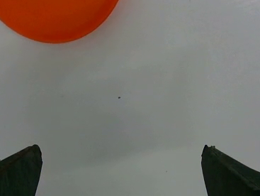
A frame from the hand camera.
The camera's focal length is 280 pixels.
Please estimate how far the point at (43, 122) lies from the point at (110, 19). In millimeters, please. Answer in JSON. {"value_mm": 143}
Please estimate how far the point at (169, 123) lies from the point at (40, 138). In millimeters, please. Answer in JSON. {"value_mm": 157}
Please estimate how far the point at (122, 22) lies from the point at (111, 153). In millimeters, please. Answer in JSON. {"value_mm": 145}
The point at (40, 138) — depth? In millimeters, please. Answer in JSON. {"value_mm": 333}
What's the depth to the point at (111, 153)? In millimeters, please. Answer in JSON. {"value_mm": 318}
What's the camera depth reading for the point at (110, 19)? In millimeters, please. Answer in JSON. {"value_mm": 269}
From the camera, how far is the point at (122, 22)? In millimeters, please. Answer in JSON. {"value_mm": 267}
Looking at this photo, is the point at (43, 122) or the point at (110, 36) farther from where the picture was taken? Answer in JSON. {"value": "point at (43, 122)"}
